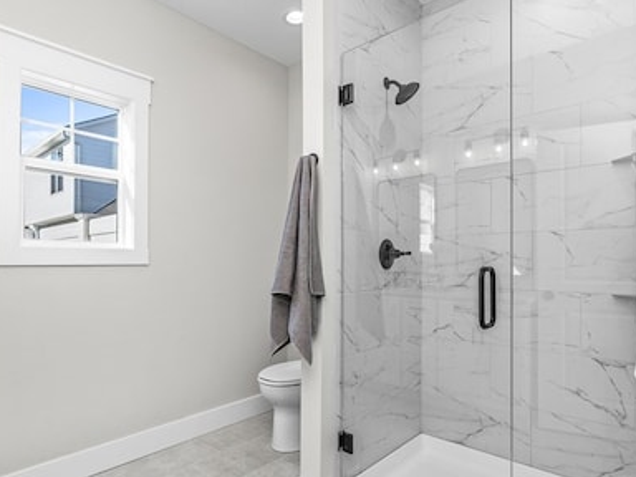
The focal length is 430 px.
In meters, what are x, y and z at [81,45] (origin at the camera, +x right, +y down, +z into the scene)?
(-1.23, -1.00, 2.17)

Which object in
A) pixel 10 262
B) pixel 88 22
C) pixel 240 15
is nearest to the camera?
pixel 10 262

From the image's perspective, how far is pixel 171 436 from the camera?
244cm

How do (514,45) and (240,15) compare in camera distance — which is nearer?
(514,45)

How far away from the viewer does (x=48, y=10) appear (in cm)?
205

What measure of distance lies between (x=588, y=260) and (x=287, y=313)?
4.45 feet

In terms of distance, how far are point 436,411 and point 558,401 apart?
608 mm

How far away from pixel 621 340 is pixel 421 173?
115 centimetres

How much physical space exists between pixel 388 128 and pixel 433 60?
0.62 m

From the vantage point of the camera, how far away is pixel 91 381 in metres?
2.14

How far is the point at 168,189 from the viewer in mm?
2543

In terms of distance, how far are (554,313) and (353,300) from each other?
0.91 metres

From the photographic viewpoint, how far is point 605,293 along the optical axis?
1.99 m

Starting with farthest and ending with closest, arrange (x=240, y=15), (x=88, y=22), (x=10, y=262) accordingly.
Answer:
(x=240, y=15) > (x=88, y=22) > (x=10, y=262)

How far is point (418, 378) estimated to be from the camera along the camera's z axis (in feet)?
8.05

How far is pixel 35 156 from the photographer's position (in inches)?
81.3

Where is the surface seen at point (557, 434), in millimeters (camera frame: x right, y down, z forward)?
(1095, 912, 2071)

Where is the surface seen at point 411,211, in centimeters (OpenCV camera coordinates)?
(46, -14, 225)

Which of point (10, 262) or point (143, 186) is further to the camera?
point (143, 186)

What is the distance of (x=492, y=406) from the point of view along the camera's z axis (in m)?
2.23

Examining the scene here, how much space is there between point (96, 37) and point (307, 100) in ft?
4.04

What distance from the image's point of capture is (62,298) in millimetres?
2047
